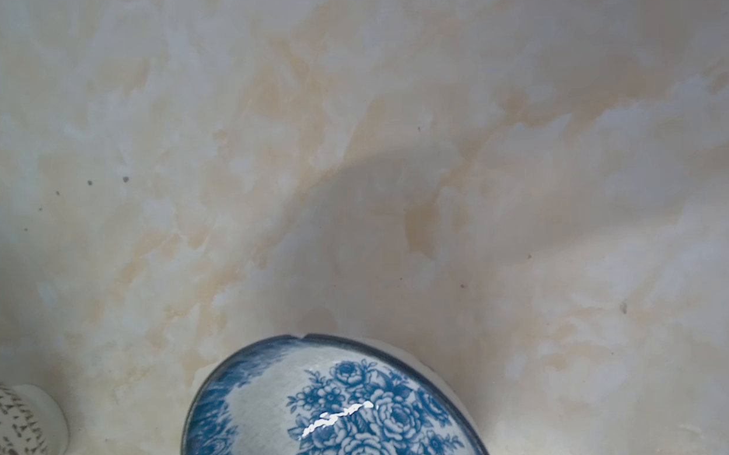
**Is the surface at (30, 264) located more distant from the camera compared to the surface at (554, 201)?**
Yes

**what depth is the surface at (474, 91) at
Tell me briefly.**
It's about 149 mm away.

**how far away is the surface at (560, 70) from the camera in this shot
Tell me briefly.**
Its depth is about 137 mm.

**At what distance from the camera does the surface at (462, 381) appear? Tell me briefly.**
It's 161 mm away.

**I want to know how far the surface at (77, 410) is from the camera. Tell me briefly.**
Approximately 250 mm.

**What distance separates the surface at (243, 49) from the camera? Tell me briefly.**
Looks like 182 mm.

